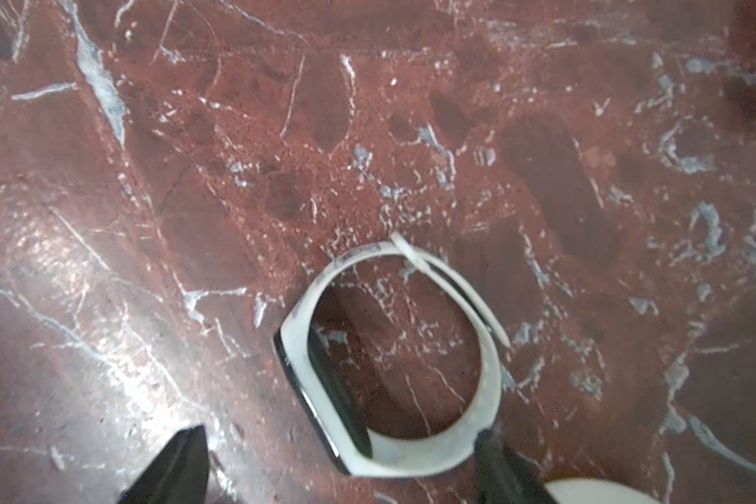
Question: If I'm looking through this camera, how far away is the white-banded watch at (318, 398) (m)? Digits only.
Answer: 0.126

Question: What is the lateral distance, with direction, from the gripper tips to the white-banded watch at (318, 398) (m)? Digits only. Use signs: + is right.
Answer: -0.005

